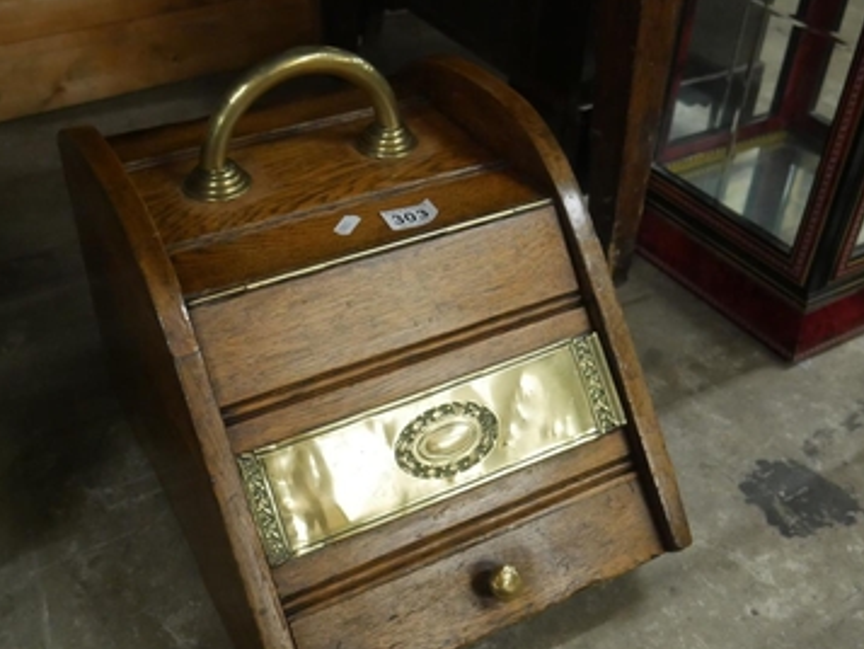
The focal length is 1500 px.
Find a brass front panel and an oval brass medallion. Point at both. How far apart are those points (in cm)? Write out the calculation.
Brass front panel: pixel (427, 446), depth ~ 106.7 cm
Oval brass medallion: pixel (446, 439), depth ~ 107.0 cm
Gap in the image plane ~ 1.5 cm
Depth gap = 107.0 - 106.7 = 0.3 cm
Distance = sqrt(gap in the image plane**2 + depth gap**2) = sqrt(1.5**2 + 0.3**2) = 1.5 cm
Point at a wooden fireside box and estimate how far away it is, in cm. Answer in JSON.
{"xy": [371, 364], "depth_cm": 105.9}
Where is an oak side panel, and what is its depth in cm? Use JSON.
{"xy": [177, 415], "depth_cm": 104.3}
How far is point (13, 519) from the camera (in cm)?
126.0
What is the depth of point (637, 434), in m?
1.12
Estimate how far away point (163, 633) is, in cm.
116.5
